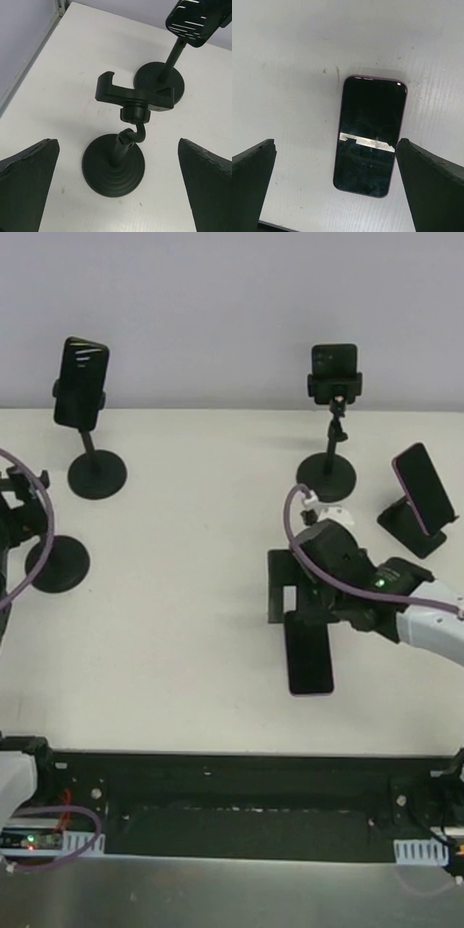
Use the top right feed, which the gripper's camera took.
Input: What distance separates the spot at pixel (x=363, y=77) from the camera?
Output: It's roughly 0.237 metres from the lens.
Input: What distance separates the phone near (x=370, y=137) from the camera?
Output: It's roughly 0.248 metres from the lens.
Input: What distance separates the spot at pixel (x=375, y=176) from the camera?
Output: It's roughly 0.257 metres from the lens.
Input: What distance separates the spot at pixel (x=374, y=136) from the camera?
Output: It's roughly 0.247 metres from the lens.
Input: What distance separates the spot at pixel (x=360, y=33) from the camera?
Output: It's roughly 0.233 metres from the lens.
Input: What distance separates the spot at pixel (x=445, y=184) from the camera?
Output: It's roughly 0.094 metres from the lens.
